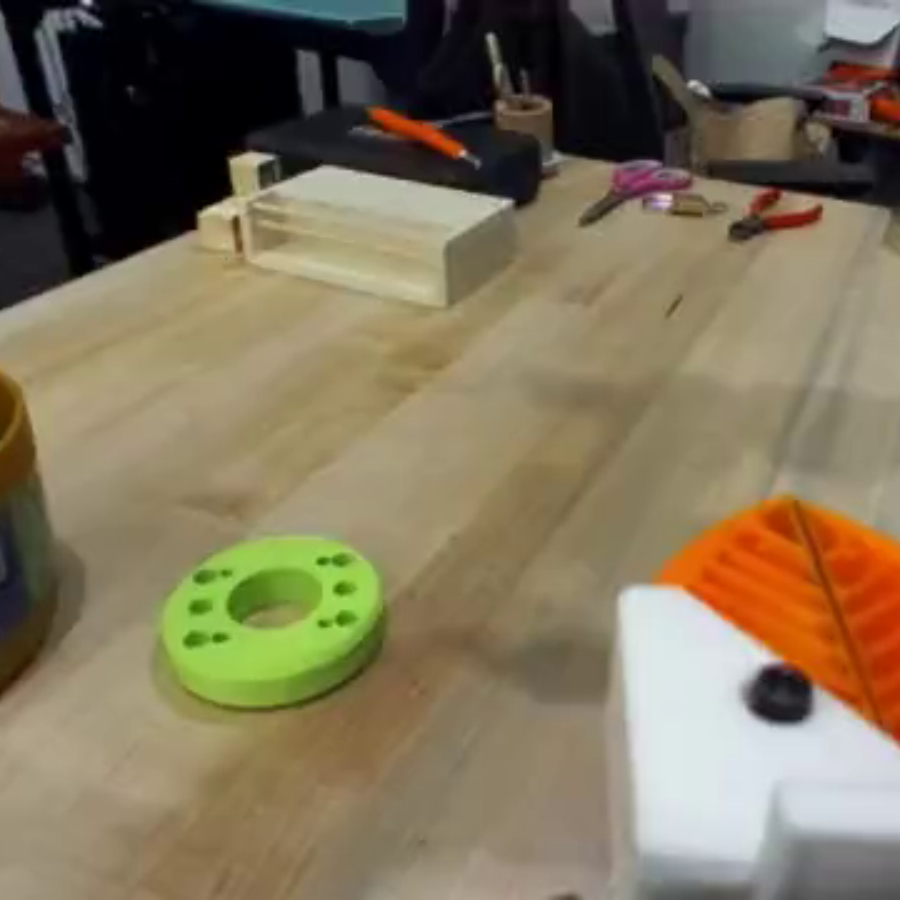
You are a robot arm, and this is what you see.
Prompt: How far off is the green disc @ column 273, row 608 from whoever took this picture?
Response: Around 39.5 centimetres.

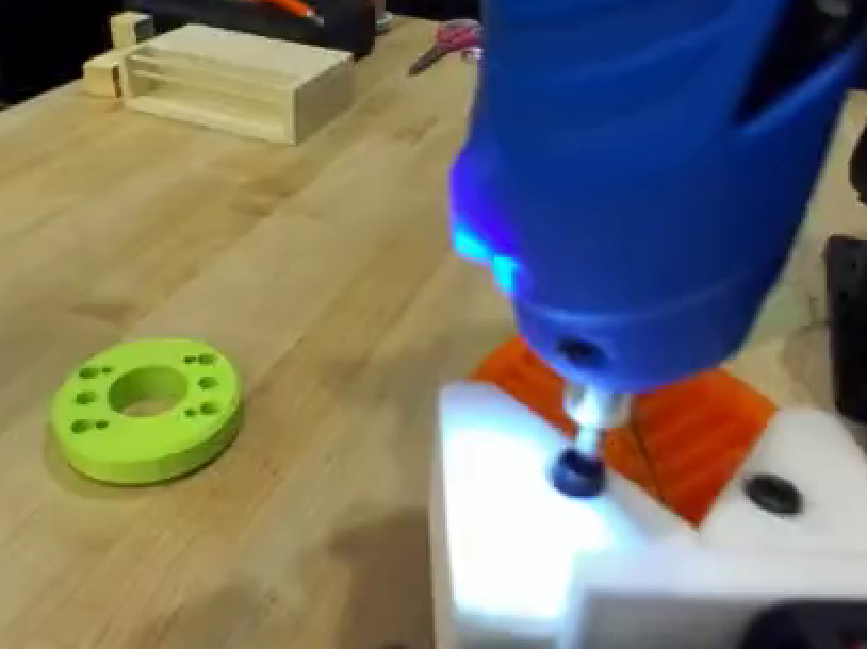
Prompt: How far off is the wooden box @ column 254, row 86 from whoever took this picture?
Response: Around 67.2 centimetres.

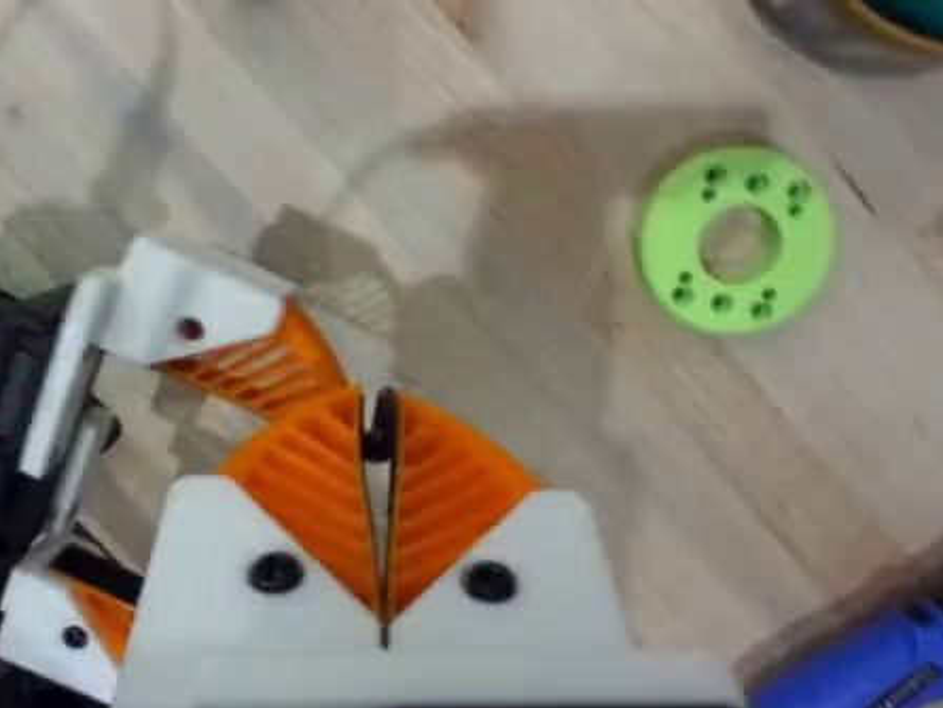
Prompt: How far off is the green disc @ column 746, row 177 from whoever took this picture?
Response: Around 36.0 centimetres.

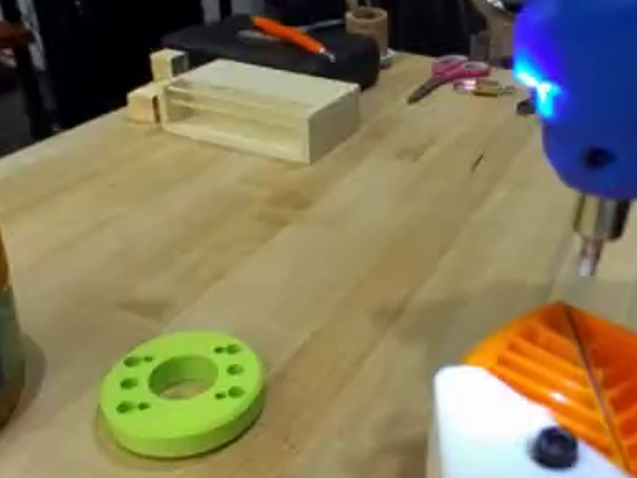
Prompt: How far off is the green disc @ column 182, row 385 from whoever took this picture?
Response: Around 39.5 centimetres.

